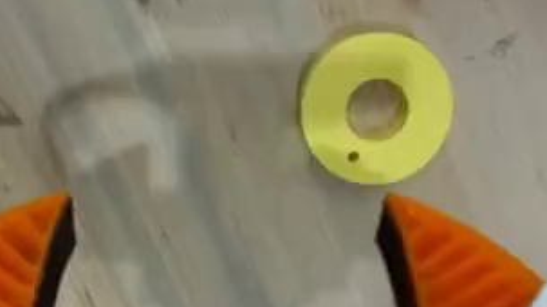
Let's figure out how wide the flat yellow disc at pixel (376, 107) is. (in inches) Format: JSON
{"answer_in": 3.5}
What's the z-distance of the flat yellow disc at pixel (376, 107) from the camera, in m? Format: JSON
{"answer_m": 0.397}
